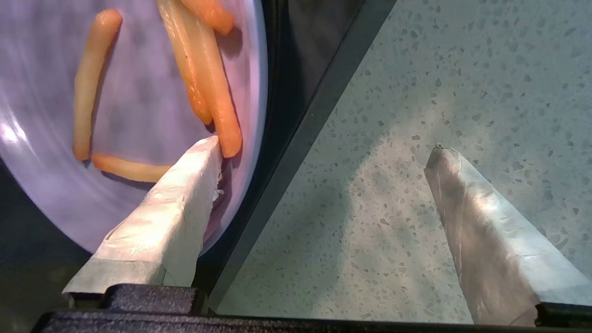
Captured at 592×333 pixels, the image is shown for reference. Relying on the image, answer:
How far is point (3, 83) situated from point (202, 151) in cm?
13.2

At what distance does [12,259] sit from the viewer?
0.765 ft

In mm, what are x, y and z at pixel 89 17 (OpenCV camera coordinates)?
(-107, -77, 150)

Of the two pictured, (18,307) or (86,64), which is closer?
(86,64)

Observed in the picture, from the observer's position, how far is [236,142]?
126 millimetres

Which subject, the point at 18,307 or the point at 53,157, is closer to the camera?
the point at 53,157

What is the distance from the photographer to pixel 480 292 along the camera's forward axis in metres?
0.085

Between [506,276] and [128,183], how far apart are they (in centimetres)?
17.7

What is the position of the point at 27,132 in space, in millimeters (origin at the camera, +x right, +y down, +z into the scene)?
(-149, -19, 161)

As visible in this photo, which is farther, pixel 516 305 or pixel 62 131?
pixel 62 131

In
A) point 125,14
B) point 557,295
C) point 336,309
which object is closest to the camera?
point 557,295

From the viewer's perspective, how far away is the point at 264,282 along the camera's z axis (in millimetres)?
223

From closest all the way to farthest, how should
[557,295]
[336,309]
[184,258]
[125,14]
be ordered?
[557,295], [184,258], [125,14], [336,309]

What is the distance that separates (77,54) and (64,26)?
0.57 inches

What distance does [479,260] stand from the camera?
0.280ft

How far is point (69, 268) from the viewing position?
23.6 cm

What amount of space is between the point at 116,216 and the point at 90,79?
0.249 feet

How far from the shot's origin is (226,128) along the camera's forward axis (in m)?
0.125

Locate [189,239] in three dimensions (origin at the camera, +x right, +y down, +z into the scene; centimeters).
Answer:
(-3.3, 2.2, 9.0)

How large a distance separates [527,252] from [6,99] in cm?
23.7

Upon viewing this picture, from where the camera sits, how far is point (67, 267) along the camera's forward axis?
236 mm

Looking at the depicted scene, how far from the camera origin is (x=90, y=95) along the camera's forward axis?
16.1 centimetres

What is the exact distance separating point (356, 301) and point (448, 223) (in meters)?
0.112
